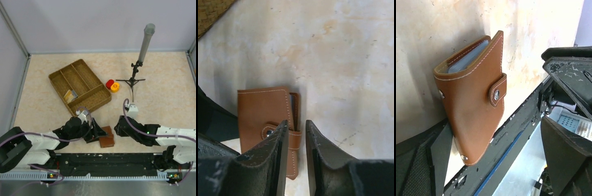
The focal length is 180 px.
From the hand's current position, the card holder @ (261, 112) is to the left.
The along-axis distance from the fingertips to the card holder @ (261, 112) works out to 3.7 cm.
